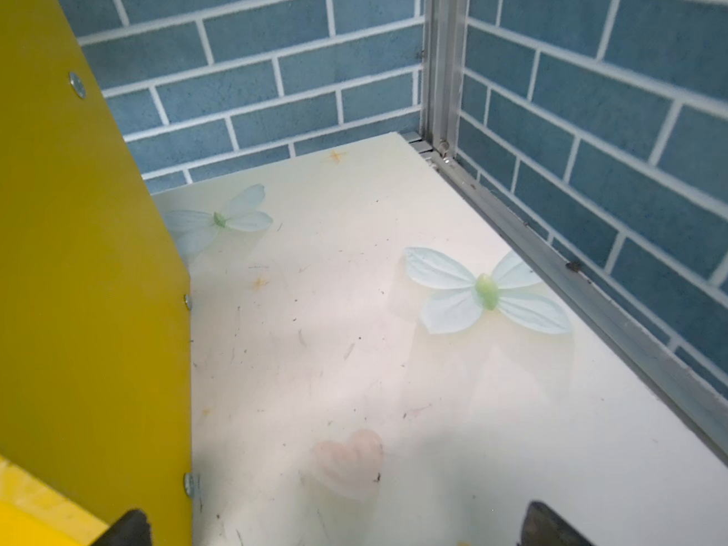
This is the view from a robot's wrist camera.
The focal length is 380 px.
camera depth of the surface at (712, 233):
24 centimeters
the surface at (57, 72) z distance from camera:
16 centimeters
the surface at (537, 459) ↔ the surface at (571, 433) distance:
2 centimeters
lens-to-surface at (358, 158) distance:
42 centimeters
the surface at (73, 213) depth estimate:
14 centimeters
